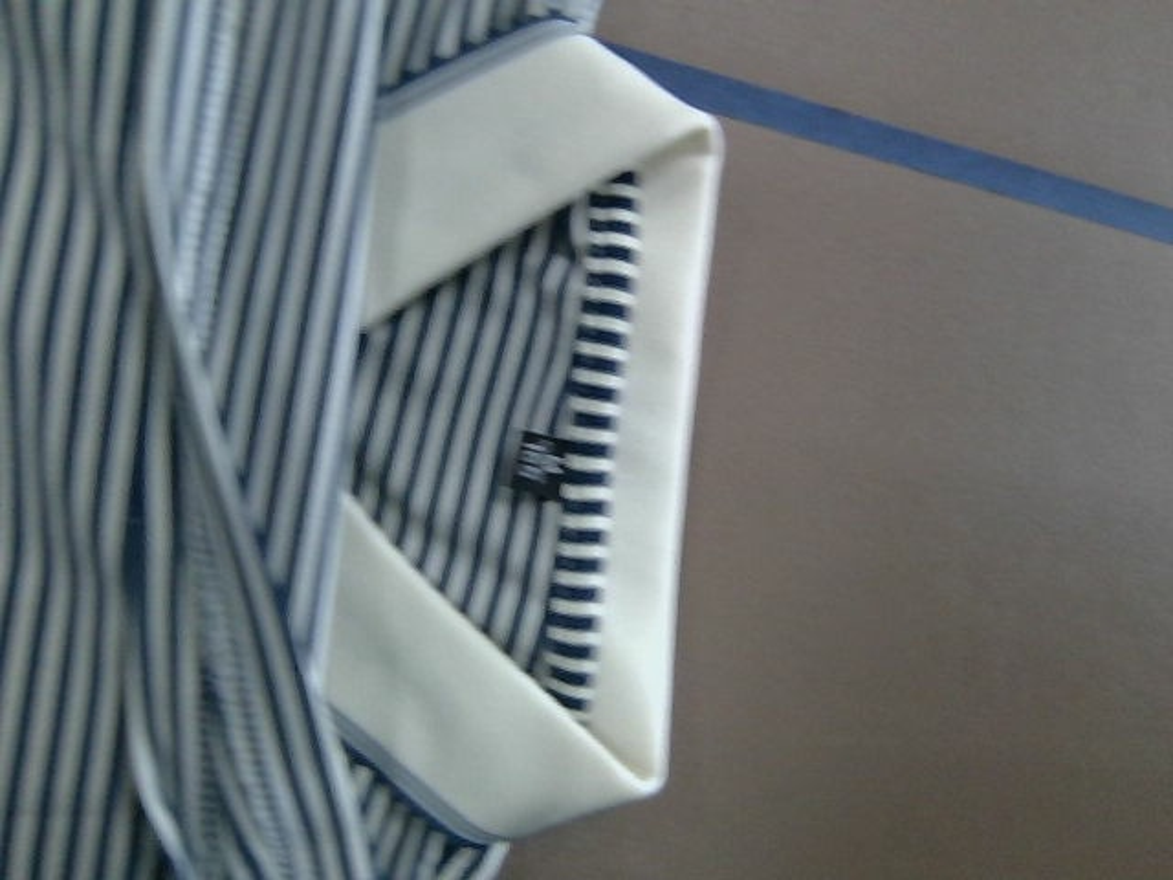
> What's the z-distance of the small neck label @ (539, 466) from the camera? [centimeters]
19.6
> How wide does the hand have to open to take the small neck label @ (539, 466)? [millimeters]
11
